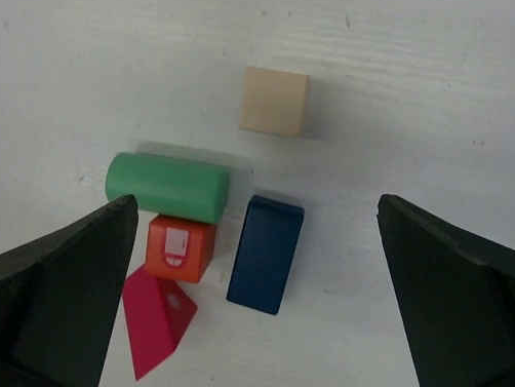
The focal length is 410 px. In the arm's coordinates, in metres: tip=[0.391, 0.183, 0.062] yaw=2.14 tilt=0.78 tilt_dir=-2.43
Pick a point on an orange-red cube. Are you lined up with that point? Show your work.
Orange-red cube: at (179, 247)
Where the gripper would land if lowered vertically: (280, 165)
Gap right in the image ~ -0.048 m
Gap up in the image ~ -0.038 m
Image right, in the arm's axes = (cos(yaw), sin(yaw)) = (cos(2.14), sin(2.14)) = (-0.539, 0.842)
Image up, in the arm's axes = (-sin(yaw), cos(yaw)) = (-0.842, -0.539)
Move = gap right * image right + gap up * image up = -0.048 * (-0.539, 0.842) + (-0.038) * (-0.842, -0.539) = (0.058, -0.020) m
Target = tip + move = (0.391, 0.183) + (0.058, -0.020) = (0.449, 0.163) m
Length of the move = sqrt(0.058**2 + (-0.020)**2) = 0.061 m
Lined up (within 0.02 m)? 0.061 >= 0.02, so no
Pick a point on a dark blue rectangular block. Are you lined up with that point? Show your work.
Dark blue rectangular block: at (266, 254)
Where the gripper would land if lowered vertically: (280, 165)
Gap right in the image ~ -0.005 m
Gap up in the image ~ -0.045 m
Image right, in the arm's axes = (cos(yaw), sin(yaw)) = (cos(2.14), sin(2.14)) = (-0.539, 0.842)
Image up, in the arm's axes = (-sin(yaw), cos(yaw)) = (-0.842, -0.539)
Move = gap right * image right + gap up * image up = -0.005 * (-0.539, 0.842) + (-0.045) * (-0.842, -0.539) = (0.041, 0.020) m
Target = tip + move = (0.391, 0.183) + (0.041, 0.020) = (0.432, 0.203) m
Length of the move = sqrt(0.041**2 + 0.020**2) = 0.046 m
Lined up (within 0.02 m)? 0.046 >= 0.02, so no
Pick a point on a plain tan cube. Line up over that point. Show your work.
Plain tan cube: at (274, 102)
Where the gripper would land if lowered vertically: (280, 165)
Gap right in the image ~ 0.000 m
Gap up in the image ~ 0.034 m
Image right, in the arm's axes = (cos(yaw), sin(yaw)) = (cos(2.14), sin(2.14)) = (-0.539, 0.842)
Image up, in the arm's axes = (-sin(yaw), cos(yaw)) = (-0.842, -0.539)
Move = gap right * image right + gap up * image up = 0.000 * (-0.539, 0.842) + 0.034 * (-0.842, -0.539) = (-0.029, -0.018) m
Target = tip + move = (0.391, 0.183) + (-0.029, -0.018) = (0.362, 0.165) m
Length of the move = sqrt((-0.029)**2 + (-0.018)**2) = 0.034 m
Lined up already (within 0.02 m)? 0.034 >= 0.02, so no
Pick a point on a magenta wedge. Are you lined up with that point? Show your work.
Magenta wedge: at (159, 316)
Where the gripper would land if lowered vertically: (280, 165)
Gap right in the image ~ -0.061 m
Gap up in the image ~ -0.079 m
Image right, in the arm's axes = (cos(yaw), sin(yaw)) = (cos(2.14), sin(2.14)) = (-0.539, 0.842)
Image up, in the arm's axes = (-sin(yaw), cos(yaw)) = (-0.842, -0.539)
Move = gap right * image right + gap up * image up = -0.061 * (-0.539, 0.842) + (-0.079) * (-0.842, -0.539) = (0.099, -0.009) m
Target = tip + move = (0.391, 0.183) + (0.099, -0.009) = (0.490, 0.174) m
Length of the move = sqrt(0.099**2 + (-0.009)**2) = 0.099 m
Lined up (within 0.02 m)? 0.099 >= 0.02, so no
